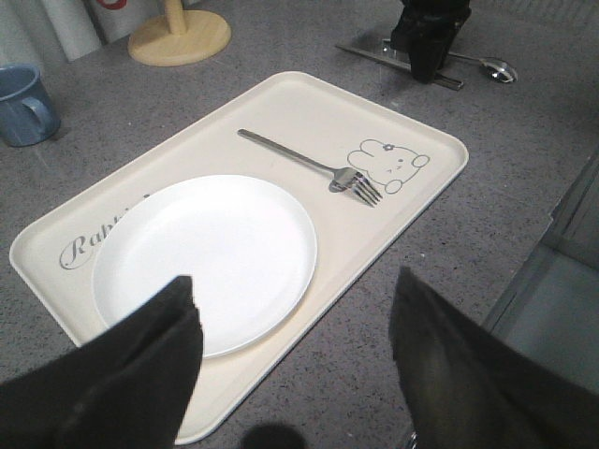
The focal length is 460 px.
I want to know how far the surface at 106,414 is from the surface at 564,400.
6.7cm

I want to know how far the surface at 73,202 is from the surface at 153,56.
29.2cm

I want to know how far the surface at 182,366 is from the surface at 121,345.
2.2cm

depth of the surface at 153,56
65.8cm

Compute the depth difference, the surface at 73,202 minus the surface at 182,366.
35.6cm

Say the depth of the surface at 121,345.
7.8cm

